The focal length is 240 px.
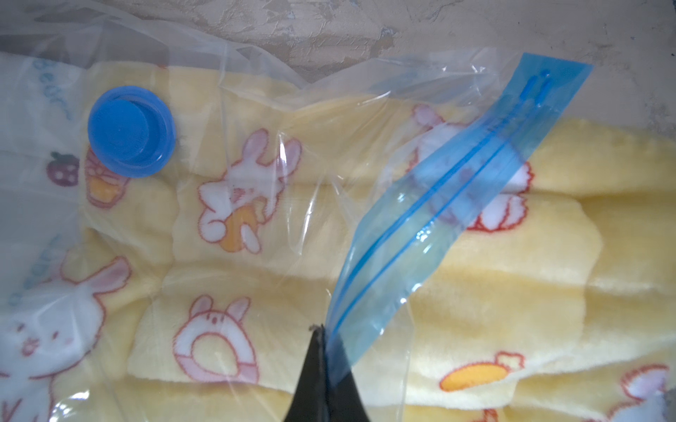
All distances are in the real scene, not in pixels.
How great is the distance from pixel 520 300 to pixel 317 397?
10.9 cm

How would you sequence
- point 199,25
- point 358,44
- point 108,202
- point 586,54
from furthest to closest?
point 586,54
point 358,44
point 199,25
point 108,202

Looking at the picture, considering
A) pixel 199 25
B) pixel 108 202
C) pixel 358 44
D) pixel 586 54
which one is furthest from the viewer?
pixel 586 54

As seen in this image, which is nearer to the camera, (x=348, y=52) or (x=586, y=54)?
(x=348, y=52)

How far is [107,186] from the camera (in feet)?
0.591

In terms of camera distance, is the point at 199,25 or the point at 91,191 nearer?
the point at 91,191

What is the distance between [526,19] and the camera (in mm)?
304

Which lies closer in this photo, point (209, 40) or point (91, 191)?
point (91, 191)

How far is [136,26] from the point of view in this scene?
21.1 cm

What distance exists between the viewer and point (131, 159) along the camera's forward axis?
0.167 m

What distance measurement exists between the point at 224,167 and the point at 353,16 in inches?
8.17

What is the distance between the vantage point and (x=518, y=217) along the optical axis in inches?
4.41

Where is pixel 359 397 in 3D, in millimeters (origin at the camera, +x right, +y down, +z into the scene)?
(8, 49, 64)

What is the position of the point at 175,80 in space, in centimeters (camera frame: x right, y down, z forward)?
(-12.9, -9.9, 19.8)

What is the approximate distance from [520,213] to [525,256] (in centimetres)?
1.9

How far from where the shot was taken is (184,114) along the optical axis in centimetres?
19.2

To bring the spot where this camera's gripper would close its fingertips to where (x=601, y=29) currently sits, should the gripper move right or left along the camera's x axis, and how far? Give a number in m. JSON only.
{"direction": "right", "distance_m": 0.373}

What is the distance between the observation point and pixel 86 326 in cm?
16.2

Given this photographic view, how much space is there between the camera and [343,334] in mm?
143

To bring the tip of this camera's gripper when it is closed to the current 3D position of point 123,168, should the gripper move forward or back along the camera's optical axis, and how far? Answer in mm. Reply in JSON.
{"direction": "forward", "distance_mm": 76}

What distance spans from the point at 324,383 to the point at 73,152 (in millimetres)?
244

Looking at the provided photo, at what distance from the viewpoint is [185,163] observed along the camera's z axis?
18.9cm

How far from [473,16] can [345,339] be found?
0.372 metres

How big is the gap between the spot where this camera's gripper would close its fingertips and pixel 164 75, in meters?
0.231

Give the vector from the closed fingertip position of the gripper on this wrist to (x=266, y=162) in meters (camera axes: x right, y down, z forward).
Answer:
(-0.050, -0.082, 0.090)

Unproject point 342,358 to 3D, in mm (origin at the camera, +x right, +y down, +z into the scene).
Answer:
(4, 46, 77)
